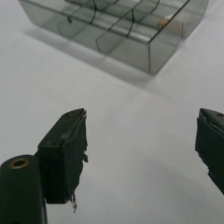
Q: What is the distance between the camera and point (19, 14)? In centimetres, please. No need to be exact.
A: 31 centimetres.
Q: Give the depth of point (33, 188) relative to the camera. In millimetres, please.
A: 57 millimetres.
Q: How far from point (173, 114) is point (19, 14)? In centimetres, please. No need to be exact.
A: 28 centimetres.
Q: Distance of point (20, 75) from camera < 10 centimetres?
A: Nope.
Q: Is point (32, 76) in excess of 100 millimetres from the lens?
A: Yep.
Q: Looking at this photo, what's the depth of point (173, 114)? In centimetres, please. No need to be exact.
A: 17 centimetres.
